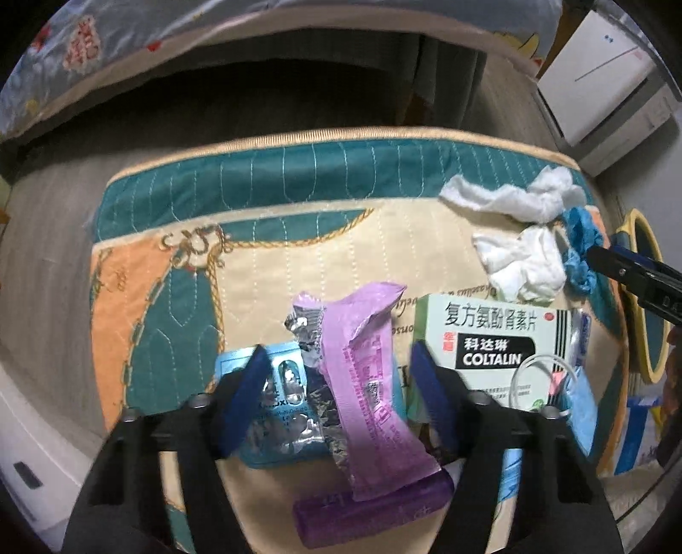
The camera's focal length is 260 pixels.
Along the camera's viewing axis, the spot at pixel (553, 180) is 14.9 centimetres out.
Of the spot at pixel (265, 83) and the spot at pixel (408, 493), the one sitting further away is the spot at pixel (265, 83).
From where the picture was taken, the spot at pixel (410, 147) is about 16.6 centimetres away.
In camera coordinates, the spot at pixel (366, 93) has a depth of 48.3 centimetres.
A string stretched from the spot at pixel (549, 297) to the spot at pixel (366, 93) would measure 56.2 centimetres.
